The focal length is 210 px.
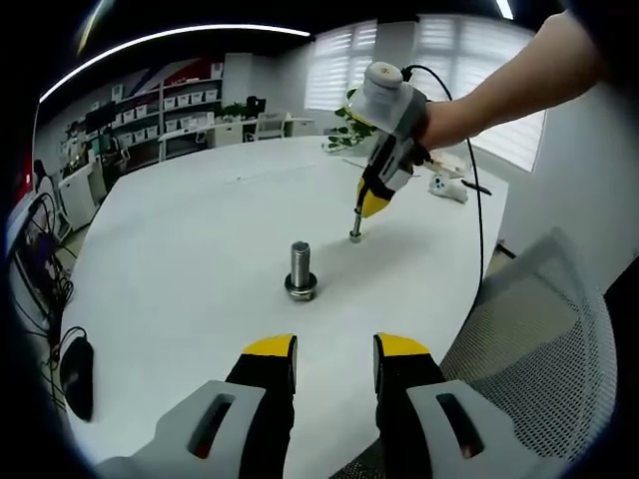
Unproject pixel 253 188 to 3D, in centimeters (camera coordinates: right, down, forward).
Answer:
(-19.0, -13.5, 47.9)

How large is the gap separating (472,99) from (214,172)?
0.677 metres

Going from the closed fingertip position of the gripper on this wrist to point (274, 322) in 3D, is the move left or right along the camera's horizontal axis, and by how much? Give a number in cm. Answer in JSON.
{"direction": "left", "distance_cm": 5.7}

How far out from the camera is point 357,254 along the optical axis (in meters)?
0.312

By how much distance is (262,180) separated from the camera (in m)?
0.525

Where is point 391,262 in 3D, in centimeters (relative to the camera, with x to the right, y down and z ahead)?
(9.0, 2.9, 30.4)

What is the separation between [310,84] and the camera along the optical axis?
3555 millimetres

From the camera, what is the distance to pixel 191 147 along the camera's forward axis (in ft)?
11.853

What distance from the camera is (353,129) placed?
0.858m

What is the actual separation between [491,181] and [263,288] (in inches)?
60.59

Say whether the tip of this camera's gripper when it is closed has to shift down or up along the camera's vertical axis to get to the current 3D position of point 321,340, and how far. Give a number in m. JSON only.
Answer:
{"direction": "down", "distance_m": 0.047}

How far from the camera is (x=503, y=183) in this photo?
123.2cm

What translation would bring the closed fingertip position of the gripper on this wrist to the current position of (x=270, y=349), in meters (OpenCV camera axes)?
(-0.026, -0.001, -0.037)

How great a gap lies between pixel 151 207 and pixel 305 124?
2957 millimetres

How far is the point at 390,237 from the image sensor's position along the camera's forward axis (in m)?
0.362

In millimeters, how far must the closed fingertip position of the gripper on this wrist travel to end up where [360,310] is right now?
115

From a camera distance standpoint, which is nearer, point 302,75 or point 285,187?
point 285,187

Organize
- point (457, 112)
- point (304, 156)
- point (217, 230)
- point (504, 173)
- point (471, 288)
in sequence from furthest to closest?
point (504, 173)
point (304, 156)
point (217, 230)
point (471, 288)
point (457, 112)

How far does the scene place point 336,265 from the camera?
287mm

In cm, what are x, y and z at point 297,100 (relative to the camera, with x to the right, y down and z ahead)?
(-77.9, -326.5, 397.5)

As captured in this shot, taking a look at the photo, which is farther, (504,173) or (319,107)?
(319,107)

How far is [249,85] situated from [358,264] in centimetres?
586.9

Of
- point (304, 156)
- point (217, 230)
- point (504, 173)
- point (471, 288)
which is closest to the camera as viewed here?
point (471, 288)

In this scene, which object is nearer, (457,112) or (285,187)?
(457,112)

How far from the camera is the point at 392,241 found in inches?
13.75

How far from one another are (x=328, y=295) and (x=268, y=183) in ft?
1.244

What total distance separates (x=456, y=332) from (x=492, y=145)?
2.567m
